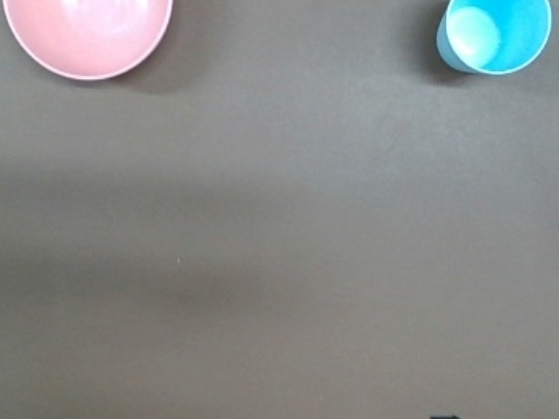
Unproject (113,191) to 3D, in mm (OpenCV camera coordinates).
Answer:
(-147, -16, 547)

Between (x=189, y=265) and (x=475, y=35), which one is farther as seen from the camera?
(x=189, y=265)

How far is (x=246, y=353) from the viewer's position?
0.56 metres

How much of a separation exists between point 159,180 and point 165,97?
0.07m

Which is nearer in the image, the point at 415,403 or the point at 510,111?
the point at 510,111

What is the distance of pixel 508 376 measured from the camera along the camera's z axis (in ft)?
1.80

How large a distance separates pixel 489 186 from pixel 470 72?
10.3cm

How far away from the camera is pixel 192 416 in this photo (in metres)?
0.57

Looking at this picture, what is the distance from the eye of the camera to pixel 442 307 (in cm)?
54.5

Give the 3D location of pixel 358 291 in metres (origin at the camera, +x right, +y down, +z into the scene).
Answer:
(0.070, 0.073, 0.547)

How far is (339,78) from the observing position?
1.726 ft

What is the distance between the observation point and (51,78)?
1.765ft

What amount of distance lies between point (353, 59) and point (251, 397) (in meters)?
0.32

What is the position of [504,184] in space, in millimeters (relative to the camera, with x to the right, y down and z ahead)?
(196, -22, 530)

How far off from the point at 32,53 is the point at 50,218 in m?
0.15

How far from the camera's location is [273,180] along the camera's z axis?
1.768ft

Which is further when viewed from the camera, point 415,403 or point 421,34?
point 415,403

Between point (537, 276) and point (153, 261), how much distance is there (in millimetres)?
341

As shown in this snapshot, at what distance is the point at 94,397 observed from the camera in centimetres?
57.1

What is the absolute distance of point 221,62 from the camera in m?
0.53

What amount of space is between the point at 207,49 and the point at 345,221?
0.19 metres
